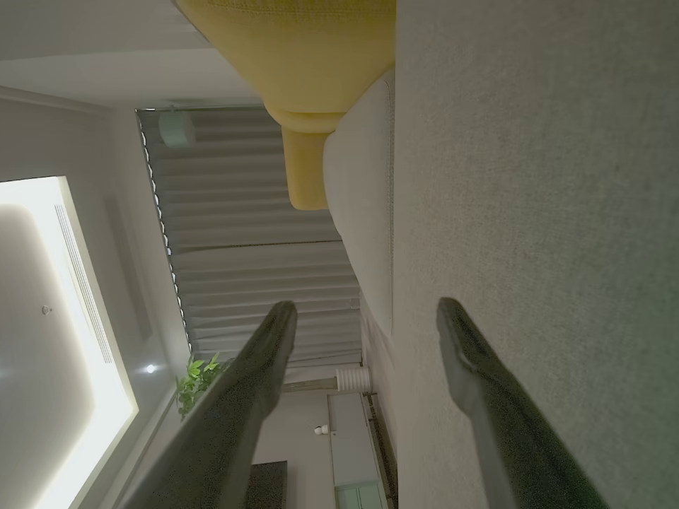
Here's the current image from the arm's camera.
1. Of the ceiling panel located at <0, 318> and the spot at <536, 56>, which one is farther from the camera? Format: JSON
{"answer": "ceiling panel located at <0, 318>"}
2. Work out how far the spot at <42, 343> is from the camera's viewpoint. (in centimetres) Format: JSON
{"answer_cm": 237.5}
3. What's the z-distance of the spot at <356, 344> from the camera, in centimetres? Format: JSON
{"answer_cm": 432.7}
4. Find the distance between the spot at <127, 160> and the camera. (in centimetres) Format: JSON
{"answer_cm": 359.2}
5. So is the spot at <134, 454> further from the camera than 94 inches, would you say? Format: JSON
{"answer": true}
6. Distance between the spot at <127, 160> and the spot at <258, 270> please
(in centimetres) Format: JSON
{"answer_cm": 165.1}
